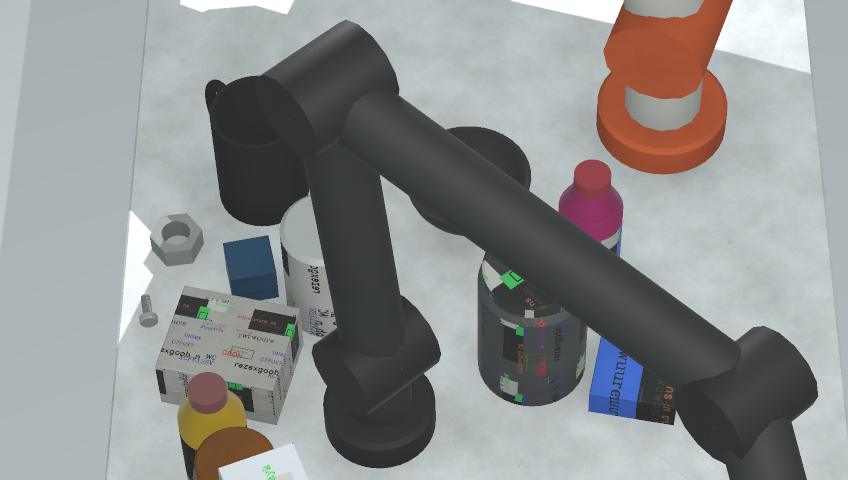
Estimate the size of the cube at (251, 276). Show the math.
Physical size: about 5.1 cm
Endpoints: (245, 239), (256, 299)
Size in the image = sqrt((256 - 245)^2 + (299 - 239)^2) = 61 px
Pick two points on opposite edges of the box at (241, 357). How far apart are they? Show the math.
Physical size: about 10.8 cm
Endpoints: (164, 341), (294, 368)
Size in the image = sqrt((294 - 164)^2 + (368 - 341)^2) = 133 px
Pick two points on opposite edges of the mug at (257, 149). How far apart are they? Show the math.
Physical size: about 13.0 cm
Endpoints: (246, 77), (269, 225)
Size in the image = sqrt((269 - 246)^2 + (225 - 77)^2) = 150 px
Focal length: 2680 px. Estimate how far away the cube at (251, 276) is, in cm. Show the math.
Distance = focal length * physical size / size in the image = 2680 * 5.1 / 61 = 224.1 cm
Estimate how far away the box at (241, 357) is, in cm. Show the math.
Distance = focal length * physical size / size in the image = 2680 * 10.8 / 133 = 217.6 cm
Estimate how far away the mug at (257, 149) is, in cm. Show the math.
Distance = focal length * physical size / size in the image = 2680 * 13.0 / 150 = 232.3 cm
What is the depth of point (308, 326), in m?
2.202
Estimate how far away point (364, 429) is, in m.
2.119
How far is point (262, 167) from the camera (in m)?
2.215
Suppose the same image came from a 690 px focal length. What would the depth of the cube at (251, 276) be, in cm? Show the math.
Distance = focal length * physical size / size in the image = 690 * 5.1 / 61 = 57.7 cm
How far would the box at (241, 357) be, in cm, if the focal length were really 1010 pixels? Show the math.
Distance = focal length * physical size / size in the image = 1010 * 10.8 / 133 = 82.0 cm
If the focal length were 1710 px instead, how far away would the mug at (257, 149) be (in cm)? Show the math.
Distance = focal length * physical size / size in the image = 1710 * 13.0 / 150 = 148.2 cm
